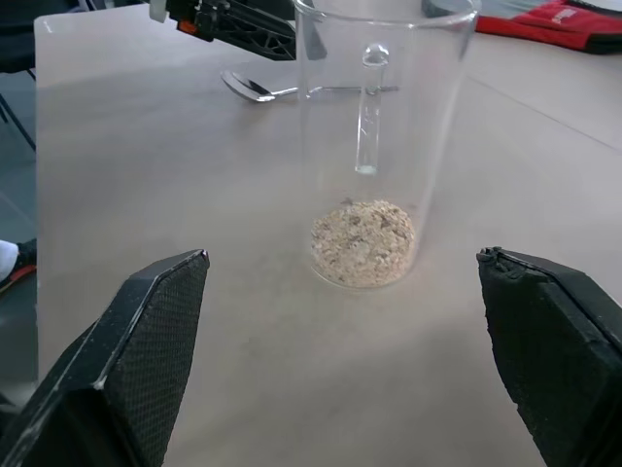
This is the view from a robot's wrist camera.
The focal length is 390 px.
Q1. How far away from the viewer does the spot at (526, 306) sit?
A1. 7.6 cm.

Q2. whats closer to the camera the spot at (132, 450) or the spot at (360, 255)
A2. The spot at (132, 450).

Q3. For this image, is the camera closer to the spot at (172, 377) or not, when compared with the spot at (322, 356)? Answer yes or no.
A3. Yes.

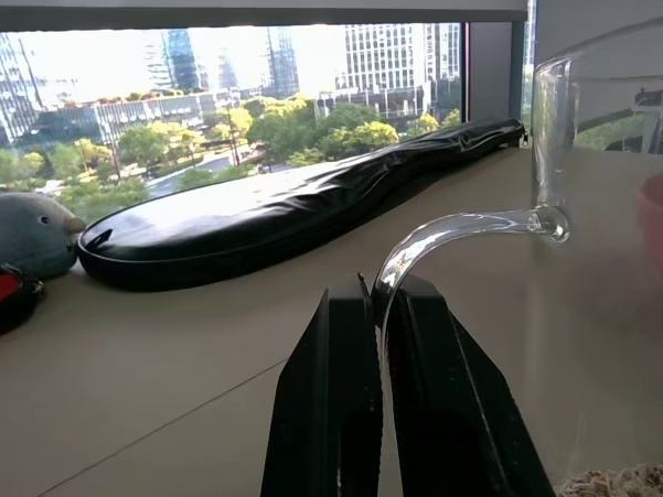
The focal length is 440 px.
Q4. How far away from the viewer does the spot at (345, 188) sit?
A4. 36.8 cm.

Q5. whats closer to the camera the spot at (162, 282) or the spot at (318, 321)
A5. The spot at (318, 321).

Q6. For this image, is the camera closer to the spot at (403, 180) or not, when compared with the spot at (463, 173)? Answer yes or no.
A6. Yes.

